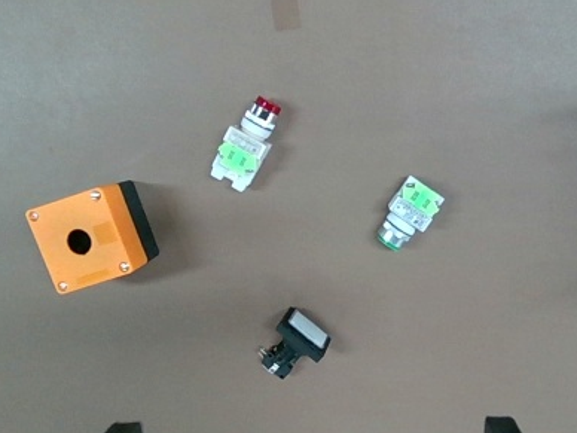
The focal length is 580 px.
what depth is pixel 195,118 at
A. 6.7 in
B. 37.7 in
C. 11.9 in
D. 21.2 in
D

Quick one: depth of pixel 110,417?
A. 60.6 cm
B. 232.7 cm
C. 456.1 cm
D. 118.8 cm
A

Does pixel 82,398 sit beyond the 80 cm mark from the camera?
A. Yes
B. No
B

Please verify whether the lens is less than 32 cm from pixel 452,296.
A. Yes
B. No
B

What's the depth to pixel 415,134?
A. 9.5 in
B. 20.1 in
B

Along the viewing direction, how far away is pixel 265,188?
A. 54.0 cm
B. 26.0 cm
A

